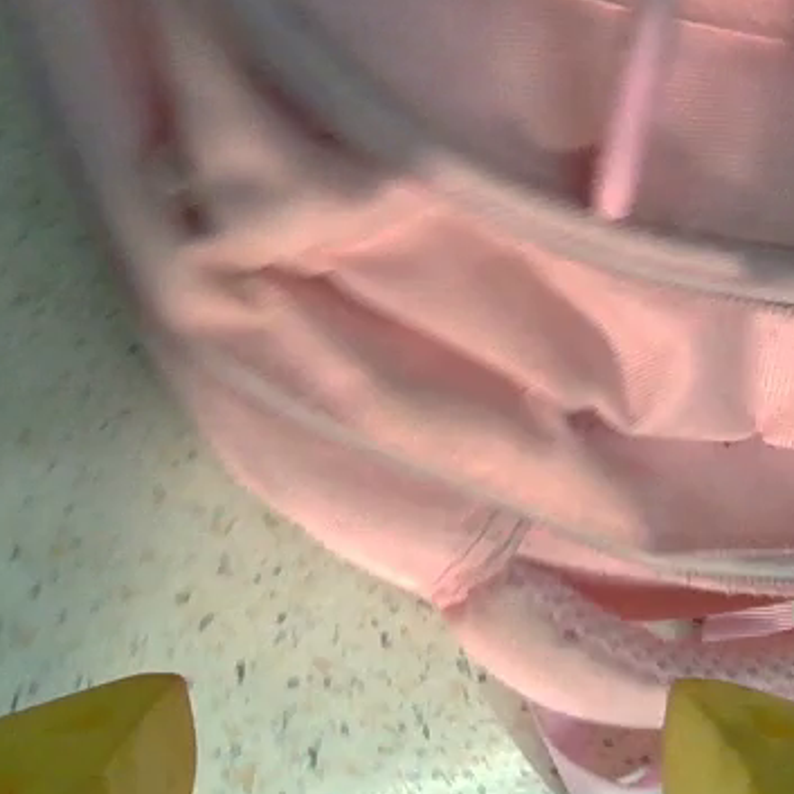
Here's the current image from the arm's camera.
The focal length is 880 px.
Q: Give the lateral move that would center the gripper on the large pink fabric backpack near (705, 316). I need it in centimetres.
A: Roughly 4.3 cm right.
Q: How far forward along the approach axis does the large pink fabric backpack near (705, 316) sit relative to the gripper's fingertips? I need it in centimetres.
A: 6.1 cm in the pointing direction.
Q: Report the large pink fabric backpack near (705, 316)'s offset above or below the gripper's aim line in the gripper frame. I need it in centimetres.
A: The gripper should go 2.3 cm up.
